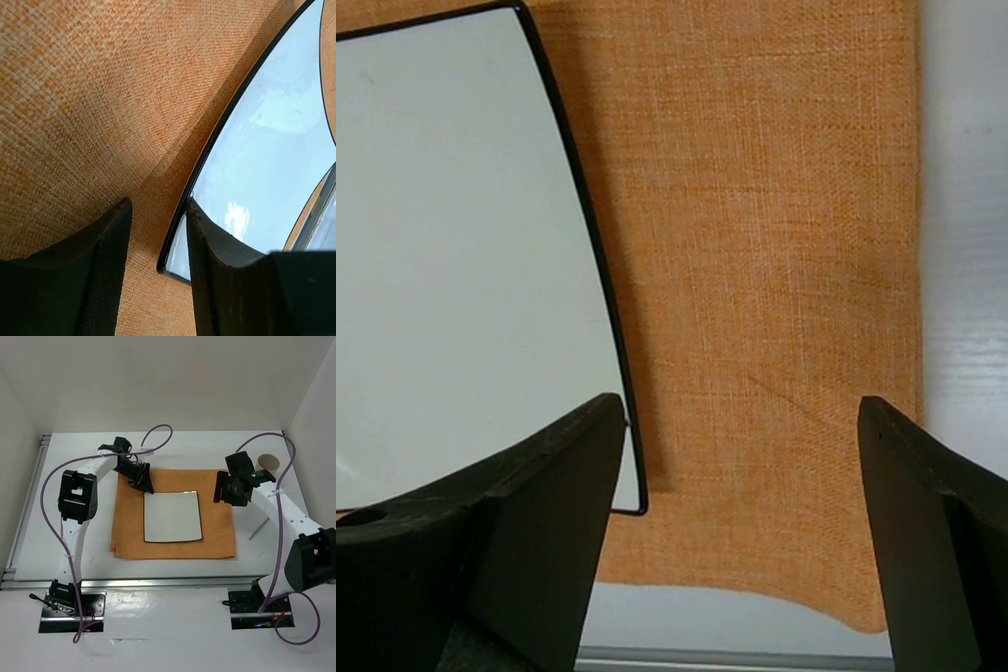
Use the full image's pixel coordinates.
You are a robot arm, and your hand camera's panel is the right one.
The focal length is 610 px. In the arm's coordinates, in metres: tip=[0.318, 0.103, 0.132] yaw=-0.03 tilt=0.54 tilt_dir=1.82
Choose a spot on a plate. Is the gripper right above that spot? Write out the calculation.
Plate: at (408, 244)
Going straight down, the gripper lands at: (794, 285)
Gap right in the image ≈ -0.170 m
Gap up in the image ≈ 0.013 m
Image right, in the arm's axes = (cos(yaw), sin(yaw)) = (cos(-0.03), sin(-0.03)) = (1.000, -0.030)
Image up, in the arm's axes = (-sin(yaw), cos(yaw)) = (0.030, 1.000)
Move = gap right × image right + gap up × image up = -0.170 × (1.000, -0.030) + 0.013 × (0.030, 1.000) = (-0.170, 0.018) m
New position = tip + move = (0.318, 0.103) + (-0.170, 0.018) = (0.148, 0.121) m
Distance to move = √((-0.170)² + 0.018²) = 0.171 m
Lined up (within 0.02 m)? 0.171 ≥ 0.02, so no
